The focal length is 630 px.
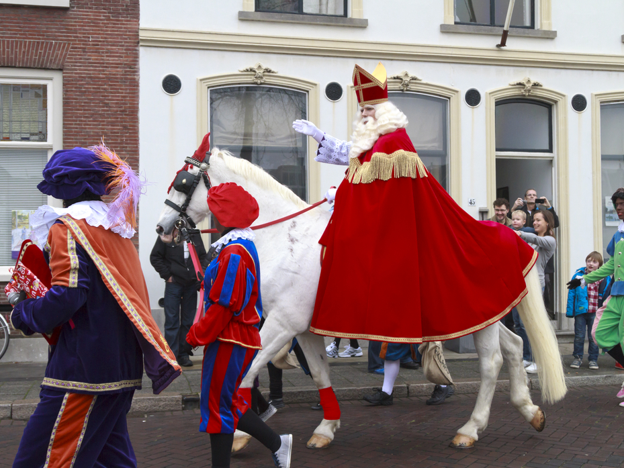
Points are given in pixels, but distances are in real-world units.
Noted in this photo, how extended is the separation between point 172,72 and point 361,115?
525 centimetres

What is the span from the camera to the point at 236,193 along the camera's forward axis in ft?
12.2

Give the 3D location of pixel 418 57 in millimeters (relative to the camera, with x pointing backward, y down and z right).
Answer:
(-10282, -2876, 1739)

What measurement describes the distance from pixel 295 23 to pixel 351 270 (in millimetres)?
6423

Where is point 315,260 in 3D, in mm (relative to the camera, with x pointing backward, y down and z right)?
(-4848, 206, 26)

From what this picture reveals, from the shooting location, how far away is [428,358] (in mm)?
5411

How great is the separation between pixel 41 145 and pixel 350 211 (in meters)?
6.40

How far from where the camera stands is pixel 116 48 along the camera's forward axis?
9236 mm

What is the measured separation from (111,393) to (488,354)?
317cm

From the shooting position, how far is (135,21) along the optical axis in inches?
366

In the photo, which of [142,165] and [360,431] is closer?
[360,431]

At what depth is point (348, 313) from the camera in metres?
4.58

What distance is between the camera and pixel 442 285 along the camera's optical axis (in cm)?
467

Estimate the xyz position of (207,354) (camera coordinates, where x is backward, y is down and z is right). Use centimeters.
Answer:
(-360, 69, -60)

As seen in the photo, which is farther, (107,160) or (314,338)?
(314,338)

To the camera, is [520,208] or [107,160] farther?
[520,208]

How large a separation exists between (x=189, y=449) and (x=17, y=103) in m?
6.60

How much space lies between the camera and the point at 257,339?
3.71 metres

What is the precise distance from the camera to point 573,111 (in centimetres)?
1092

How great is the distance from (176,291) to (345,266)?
14.0ft

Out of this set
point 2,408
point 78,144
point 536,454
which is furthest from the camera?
point 78,144

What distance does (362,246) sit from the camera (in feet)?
15.0

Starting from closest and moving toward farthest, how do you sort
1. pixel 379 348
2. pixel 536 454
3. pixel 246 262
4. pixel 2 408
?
pixel 246 262 → pixel 536 454 → pixel 2 408 → pixel 379 348
